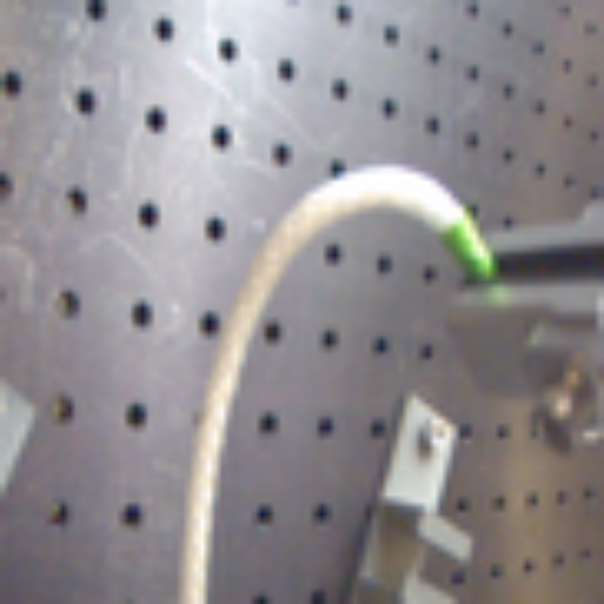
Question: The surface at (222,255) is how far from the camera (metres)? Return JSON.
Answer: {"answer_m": 0.24}

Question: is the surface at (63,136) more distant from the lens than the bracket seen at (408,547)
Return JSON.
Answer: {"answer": false}

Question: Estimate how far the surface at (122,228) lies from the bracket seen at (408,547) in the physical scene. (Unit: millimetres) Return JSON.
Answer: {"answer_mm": 139}

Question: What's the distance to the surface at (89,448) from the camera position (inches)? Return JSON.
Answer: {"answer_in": 8}

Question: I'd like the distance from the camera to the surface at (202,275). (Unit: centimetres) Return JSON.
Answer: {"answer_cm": 24}

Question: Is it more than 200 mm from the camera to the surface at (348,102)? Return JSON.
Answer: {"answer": true}

